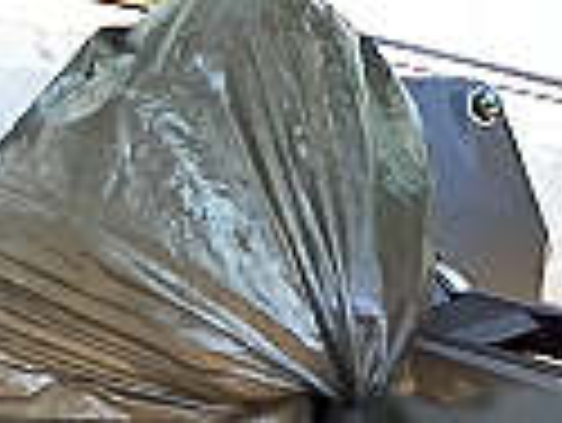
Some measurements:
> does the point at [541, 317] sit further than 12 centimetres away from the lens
yes
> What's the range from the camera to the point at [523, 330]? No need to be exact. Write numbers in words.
twenty-nine centimetres
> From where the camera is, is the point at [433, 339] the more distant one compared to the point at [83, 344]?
yes
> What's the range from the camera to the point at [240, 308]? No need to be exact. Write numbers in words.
twelve centimetres
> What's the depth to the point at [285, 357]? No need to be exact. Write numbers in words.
twelve centimetres
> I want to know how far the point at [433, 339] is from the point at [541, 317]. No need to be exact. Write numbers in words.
ten centimetres
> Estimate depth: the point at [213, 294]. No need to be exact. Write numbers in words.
twelve centimetres
